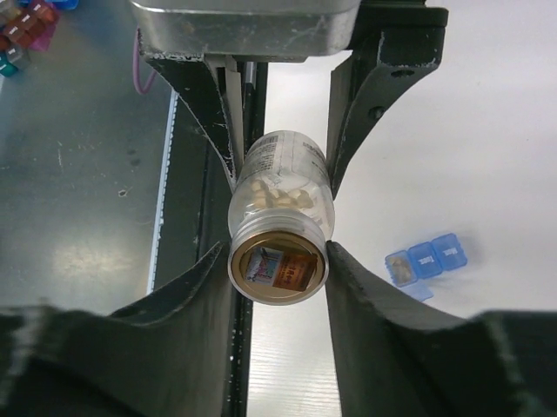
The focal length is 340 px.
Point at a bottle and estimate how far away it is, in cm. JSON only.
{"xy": [281, 210], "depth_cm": 13.8}
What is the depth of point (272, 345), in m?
0.42
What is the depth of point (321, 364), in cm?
9.0
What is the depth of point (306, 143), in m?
0.19
